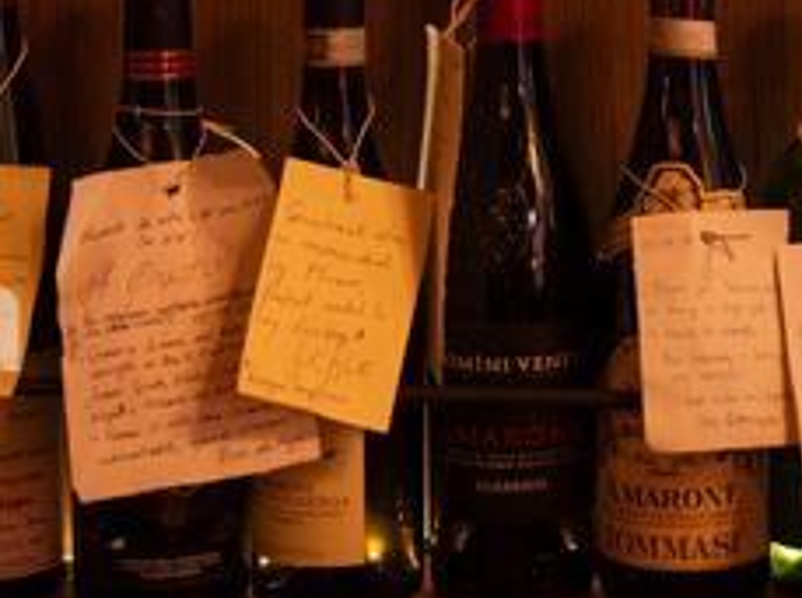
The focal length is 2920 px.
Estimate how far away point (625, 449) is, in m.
1.251
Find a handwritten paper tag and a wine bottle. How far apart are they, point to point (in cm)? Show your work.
Handwritten paper tag: at (439, 173), depth ≈ 127.8 cm
Wine bottle: at (516, 323), depth ≈ 131.6 cm
Difference across the image ≈ 7.9 cm
Depth difference = 131.6 - 127.8 = 3.8 cm
Distance = √(difference across the image² + depth difference²) = √(7.9² + 3.8²) = 8.8 cm
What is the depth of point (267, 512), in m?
1.268
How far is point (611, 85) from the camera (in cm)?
140.3
